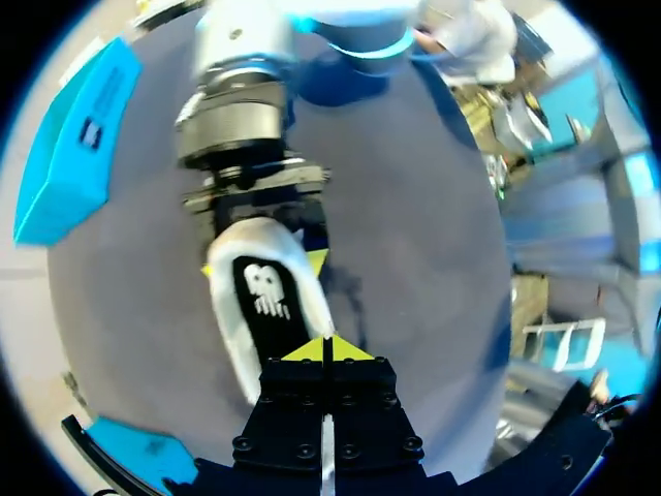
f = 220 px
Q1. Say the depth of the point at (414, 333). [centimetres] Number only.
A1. 26.1

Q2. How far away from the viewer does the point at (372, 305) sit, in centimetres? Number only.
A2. 25.5

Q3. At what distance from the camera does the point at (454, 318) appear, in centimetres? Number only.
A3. 27.1

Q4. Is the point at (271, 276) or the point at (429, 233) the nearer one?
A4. point at (271, 276)

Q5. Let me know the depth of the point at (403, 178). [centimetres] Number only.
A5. 26.9

